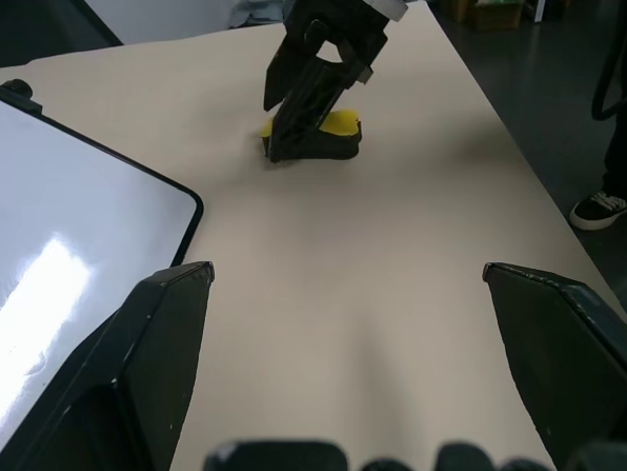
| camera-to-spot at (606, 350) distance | 0.06 metres. |
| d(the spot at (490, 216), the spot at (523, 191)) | 0.03 metres. |
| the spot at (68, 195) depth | 0.22 metres. |
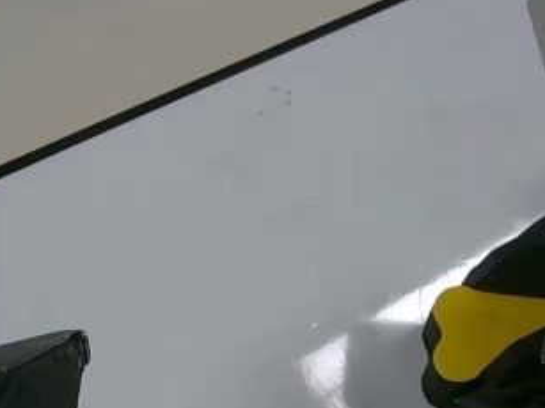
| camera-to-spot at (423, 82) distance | 0.27 metres. |
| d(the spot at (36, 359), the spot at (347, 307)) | 0.15 metres. |
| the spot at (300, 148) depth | 0.25 metres. |
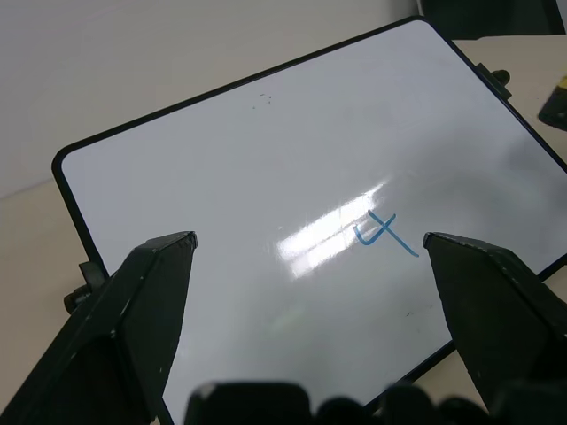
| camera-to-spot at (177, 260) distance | 0.09 metres. |
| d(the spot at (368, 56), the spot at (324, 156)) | 0.09 metres. |
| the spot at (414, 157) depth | 0.22 metres. |
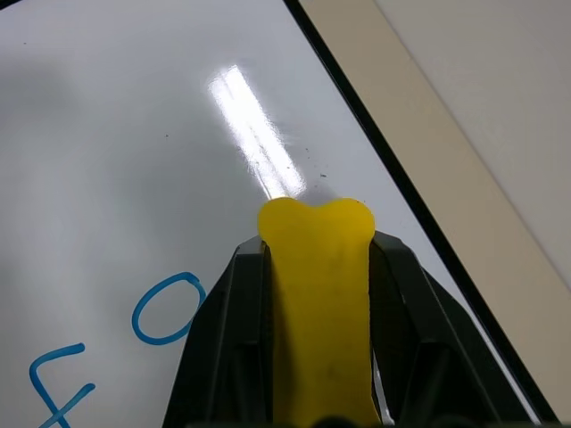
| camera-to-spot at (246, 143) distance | 0.12 metres. |
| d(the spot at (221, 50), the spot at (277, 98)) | 0.03 metres. |
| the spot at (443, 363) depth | 0.06 metres. |
